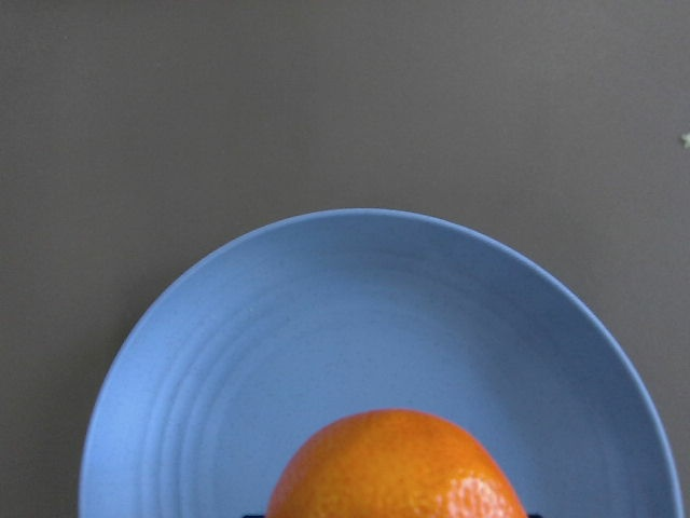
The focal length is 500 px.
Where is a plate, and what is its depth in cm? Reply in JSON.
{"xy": [357, 314], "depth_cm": 22.4}
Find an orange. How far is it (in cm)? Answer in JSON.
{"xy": [400, 465], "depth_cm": 13.2}
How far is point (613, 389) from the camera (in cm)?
19.6
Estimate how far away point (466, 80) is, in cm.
23.5
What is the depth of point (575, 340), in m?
0.201
